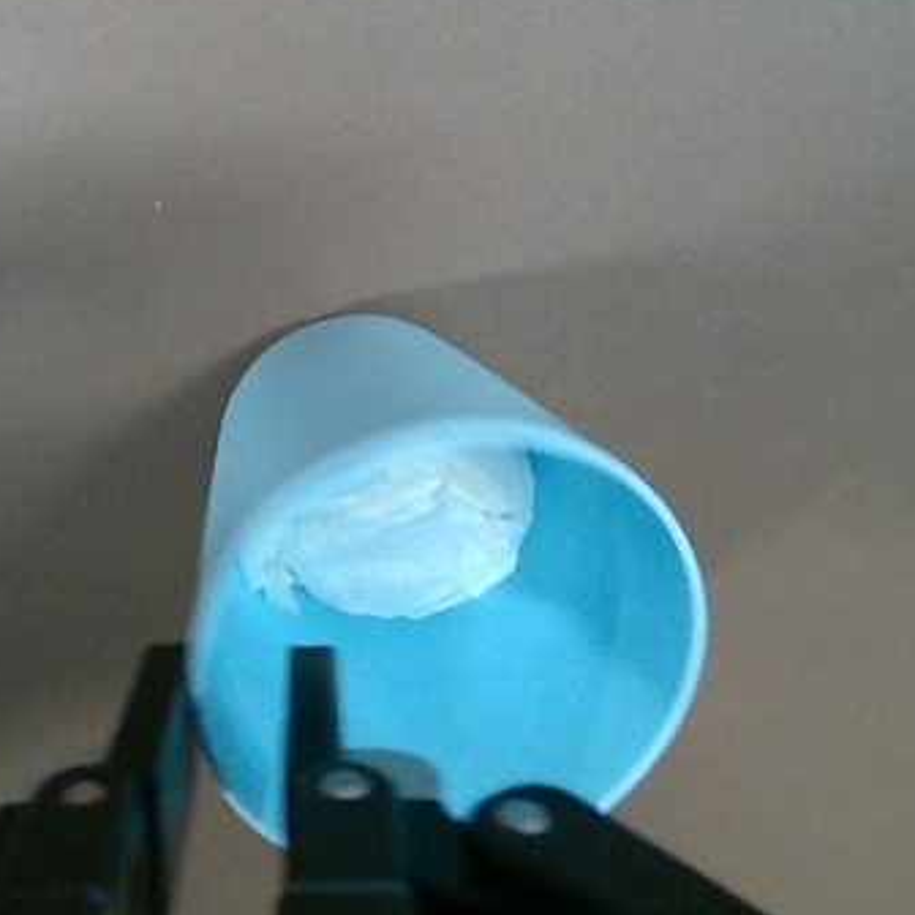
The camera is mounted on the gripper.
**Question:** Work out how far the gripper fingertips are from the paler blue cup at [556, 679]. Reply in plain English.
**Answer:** Measured at the fingertips, my distance to the paler blue cup is 0.050 m.

